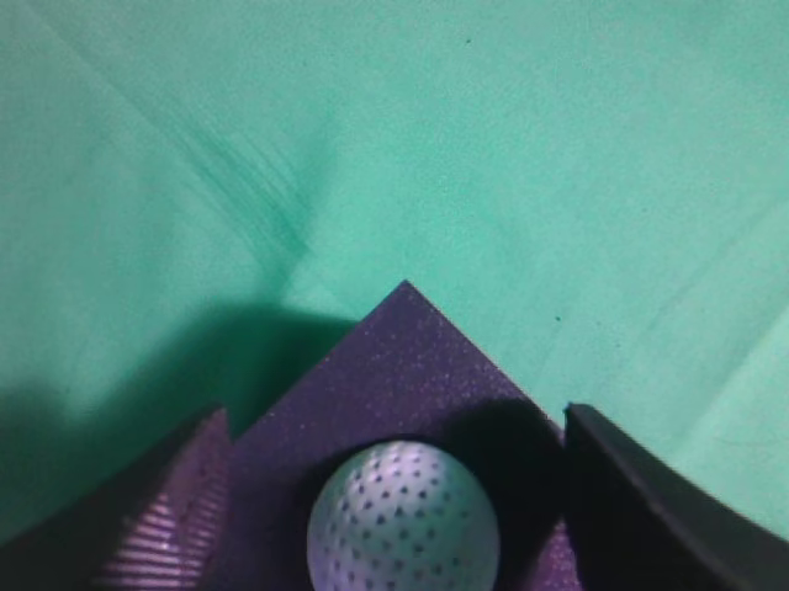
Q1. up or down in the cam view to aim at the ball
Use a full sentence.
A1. To line up on the ball, the camera view shows the gripper should go down.

